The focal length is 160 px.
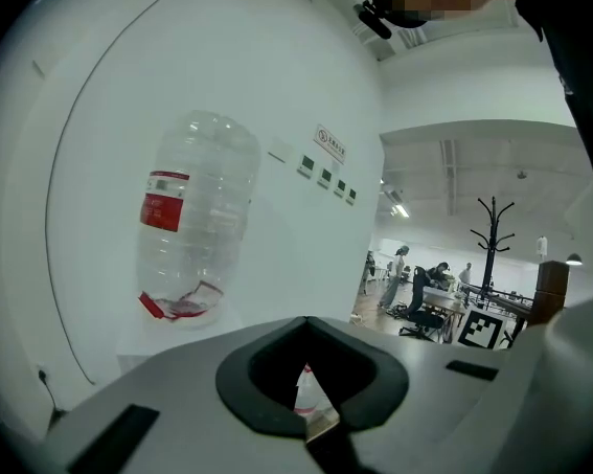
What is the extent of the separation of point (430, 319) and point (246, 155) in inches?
107.52

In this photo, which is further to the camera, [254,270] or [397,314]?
[397,314]

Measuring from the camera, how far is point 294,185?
0.687 meters

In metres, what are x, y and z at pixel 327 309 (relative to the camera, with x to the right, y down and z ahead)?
(0.196, 0.460, 0.931)

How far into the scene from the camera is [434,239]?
4.255 meters

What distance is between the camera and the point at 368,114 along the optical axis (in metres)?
1.033

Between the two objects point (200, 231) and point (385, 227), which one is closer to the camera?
point (200, 231)

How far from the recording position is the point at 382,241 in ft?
15.664

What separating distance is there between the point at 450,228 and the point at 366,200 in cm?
569.3

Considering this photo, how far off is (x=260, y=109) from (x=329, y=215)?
60.5cm

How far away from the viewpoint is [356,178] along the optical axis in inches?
38.32

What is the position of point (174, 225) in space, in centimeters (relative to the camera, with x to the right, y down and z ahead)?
(-21.1, -2.1, 23.7)

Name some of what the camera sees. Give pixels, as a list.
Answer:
- large clear bottle [197, 218]

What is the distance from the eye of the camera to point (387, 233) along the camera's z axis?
4949 mm

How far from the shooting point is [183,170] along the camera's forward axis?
0.238m

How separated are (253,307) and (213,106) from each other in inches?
30.98

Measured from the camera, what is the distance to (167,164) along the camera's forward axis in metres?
0.230

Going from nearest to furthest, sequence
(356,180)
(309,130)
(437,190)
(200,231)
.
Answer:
(200,231), (309,130), (356,180), (437,190)
